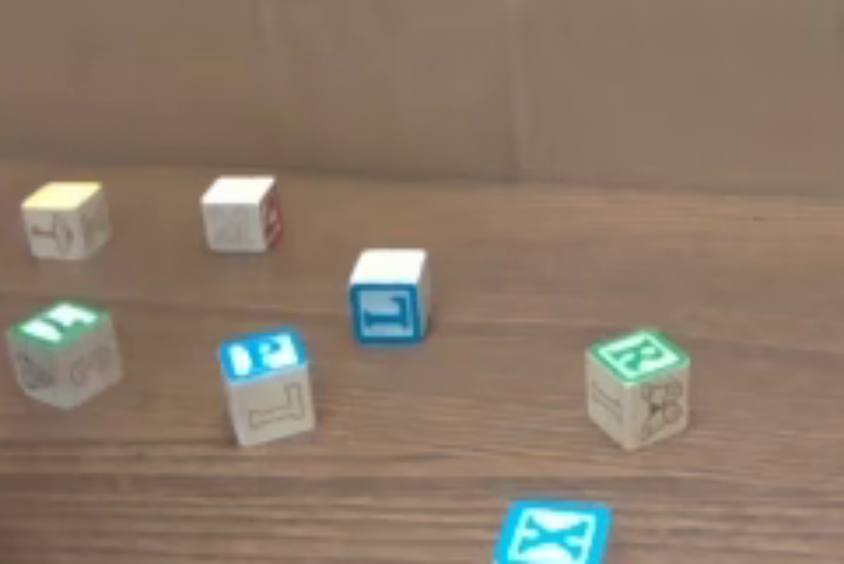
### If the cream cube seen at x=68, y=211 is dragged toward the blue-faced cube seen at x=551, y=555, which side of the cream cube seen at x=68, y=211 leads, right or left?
Right

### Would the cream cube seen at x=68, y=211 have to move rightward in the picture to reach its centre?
Yes

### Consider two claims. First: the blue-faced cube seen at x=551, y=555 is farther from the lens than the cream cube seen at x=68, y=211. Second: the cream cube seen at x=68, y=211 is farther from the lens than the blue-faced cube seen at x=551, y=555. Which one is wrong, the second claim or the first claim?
The first claim

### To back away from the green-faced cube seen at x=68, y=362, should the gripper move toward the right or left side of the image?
Right

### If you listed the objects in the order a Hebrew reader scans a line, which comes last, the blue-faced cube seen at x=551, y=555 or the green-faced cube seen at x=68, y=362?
The green-faced cube

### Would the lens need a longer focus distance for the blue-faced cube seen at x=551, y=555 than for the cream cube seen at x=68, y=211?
No

